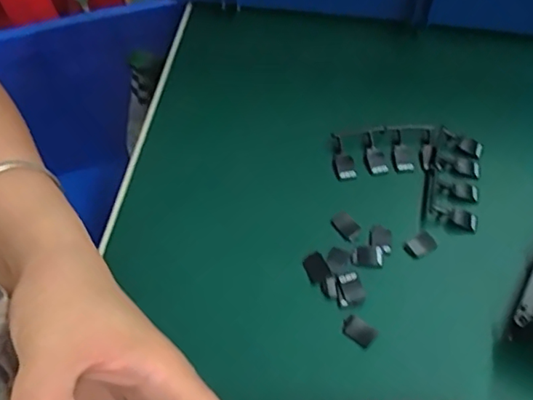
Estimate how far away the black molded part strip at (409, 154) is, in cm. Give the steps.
Opposite edges: (332, 170), (480, 170)
Actual span ~ 8.6 cm
Apparent span = 480 - 332 = 148 px
Focal length ~ 530 px
Distance from the camera = focal length * actual span / apparent span = 530 * 8.6 / 148 = 30.8 cm
